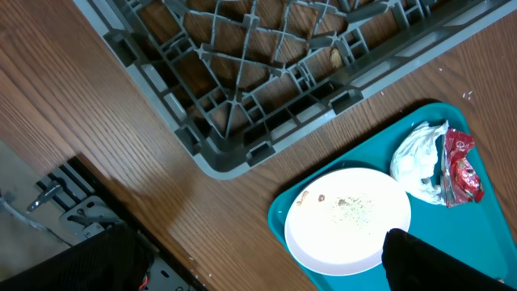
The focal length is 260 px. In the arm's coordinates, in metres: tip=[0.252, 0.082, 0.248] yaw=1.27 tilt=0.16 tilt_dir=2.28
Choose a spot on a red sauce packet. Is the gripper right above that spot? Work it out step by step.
Red sauce packet: pixel (462, 191)
Spot straight below the gripper: (242, 110)
Offset right in the image ~ 0.317 m
Offset up in the image ~ -0.116 m
Image right, in the arm's axes = (cos(yaw), sin(yaw)) = (cos(1.27), sin(1.27)) = (0.296, 0.955)
Image up, in the arm's axes = (-sin(yaw), cos(yaw)) = (-0.955, 0.296)
Move = offset right * image right + offset up * image up = 0.317 * (0.296, 0.955) + (-0.116) * (-0.955, 0.296) = (0.205, 0.268) m
Goal = tip + move = (0.252, 0.082) + (0.205, 0.268) = (0.457, 0.350) m
Length of the move = sqrt(0.205**2 + 0.268**2) = 0.337 m
Lined up (within 0.02 m)? 0.337 >= 0.02, so no
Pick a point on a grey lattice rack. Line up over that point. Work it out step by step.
Grey lattice rack: pixel (227, 152)
Spot straight below the gripper: (242, 110)
Offset right in the image ~ -0.018 m
Offset up in the image ~ -0.039 m
Image right, in the arm's axes = (cos(yaw), sin(yaw)) = (cos(1.27), sin(1.27)) = (0.296, 0.955)
Image up, in the arm's axes = (-sin(yaw), cos(yaw)) = (-0.955, 0.296)
Move = offset right * image right + offset up * image up = -0.018 * (0.296, 0.955) + (-0.039) * (-0.955, 0.296) = (0.032, -0.029) m
Goal = tip + move = (0.252, 0.082) + (0.032, -0.029) = (0.284, 0.053) m
Length of the move = sqrt(0.032**2 + (-0.029)**2) = 0.043 m
Lined up before the move (within 0.02 m)? 0.043 >= 0.02, so no
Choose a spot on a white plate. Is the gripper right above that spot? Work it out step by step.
White plate: pixel (350, 206)
Spot straight below the gripper: (242, 110)
Offset right in the image ~ 0.159 m
Offset up in the image ~ -0.145 m
Image right, in the arm's axes = (cos(yaw), sin(yaw)) = (cos(1.27), sin(1.27)) = (0.296, 0.955)
Image up, in the arm's axes = (-sin(yaw), cos(yaw)) = (-0.955, 0.296)
Move = offset right * image right + offset up * image up = 0.159 * (0.296, 0.955) + (-0.145) * (-0.955, 0.296) = (0.186, 0.109) m
Goal = tip + move = (0.252, 0.082) + (0.186, 0.109) = (0.438, 0.191) m
Length of the move = sqrt(0.186**2 + 0.109**2) = 0.216 m
Lined up (within 0.02 m)? 0.216 >= 0.02, so no
